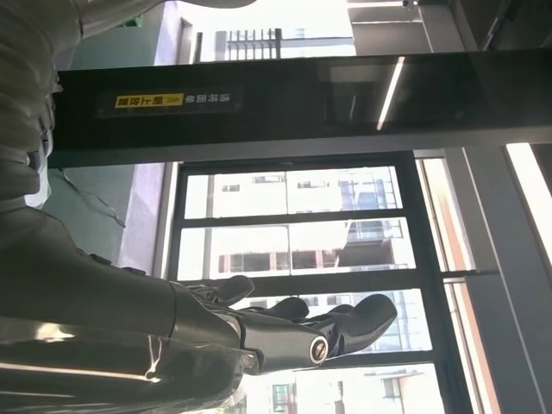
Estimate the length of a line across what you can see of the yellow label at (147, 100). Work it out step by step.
True size ≈ 8.5 cm
Opposite edges: (115, 102), (183, 99)
Size in pixels = √((183 − 115)² + (102 − 99)²) = 68 px
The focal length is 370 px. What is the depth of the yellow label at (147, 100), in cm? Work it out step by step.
Depth = focal length × true size ÷ size in pixels = 370 × 8.5 ÷ 68 = 46.2 cm
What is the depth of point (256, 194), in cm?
294.6
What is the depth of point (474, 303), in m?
2.396
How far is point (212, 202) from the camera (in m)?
2.936
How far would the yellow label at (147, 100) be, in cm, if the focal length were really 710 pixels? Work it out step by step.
Depth = focal length × true size ÷ size in pixels = 710 × 8.5 ÷ 68 = 88.8 cm
